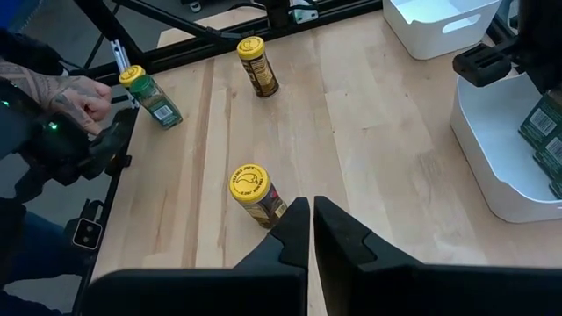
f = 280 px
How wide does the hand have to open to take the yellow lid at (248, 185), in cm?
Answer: 4.9 centimeters
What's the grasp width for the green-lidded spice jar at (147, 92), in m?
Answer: 0.044 meters
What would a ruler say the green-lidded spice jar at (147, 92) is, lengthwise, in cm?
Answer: 11.2 centimeters
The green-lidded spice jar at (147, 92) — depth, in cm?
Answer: 51.5 centimeters
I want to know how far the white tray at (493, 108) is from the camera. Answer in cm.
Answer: 40.6 centimeters
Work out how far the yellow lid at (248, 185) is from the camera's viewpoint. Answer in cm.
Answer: 33.8 centimeters
